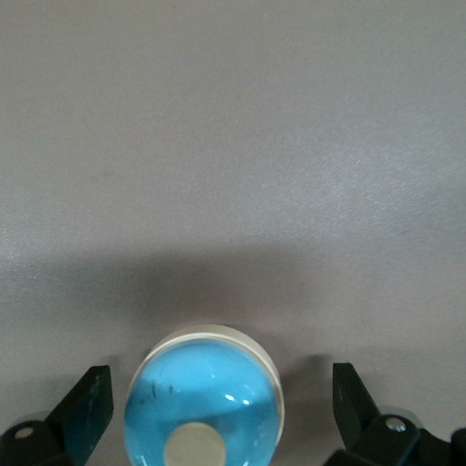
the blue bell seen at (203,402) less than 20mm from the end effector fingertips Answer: No.
